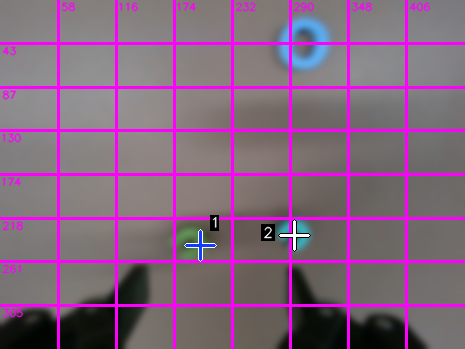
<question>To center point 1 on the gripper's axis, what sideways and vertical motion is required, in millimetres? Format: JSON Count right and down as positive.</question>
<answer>{"right_mm": -17, "down_mm": -5}</answer>
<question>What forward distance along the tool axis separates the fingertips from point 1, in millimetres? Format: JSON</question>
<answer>{"estimate_mm": 56}</answer>
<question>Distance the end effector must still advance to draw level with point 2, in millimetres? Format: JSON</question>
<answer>{"estimate_mm": 69}</answer>
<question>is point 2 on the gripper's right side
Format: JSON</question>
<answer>{"estimate": true}</answer>
